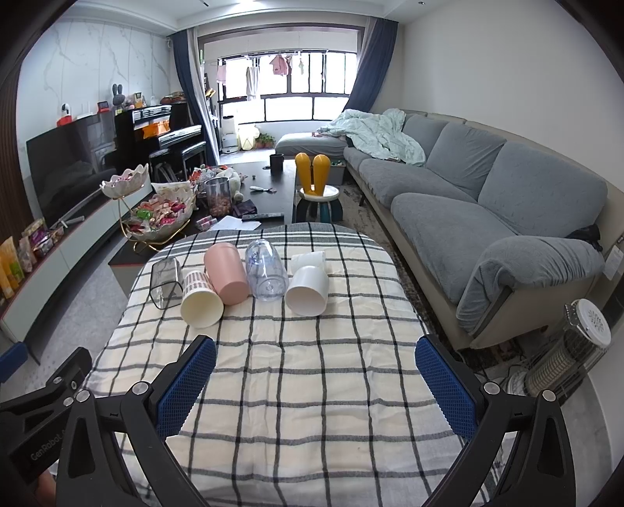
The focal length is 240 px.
Please estimate how far pixel (312,338) lies from pixel (513,211). Give it in centimeters. around 119.2 centimetres
Camera-to-pixel (316,133) range? Give it in centimeters. around 257.1 centimetres
Is pixel (513,211) more remote from the camera than pixel (224,128)? no
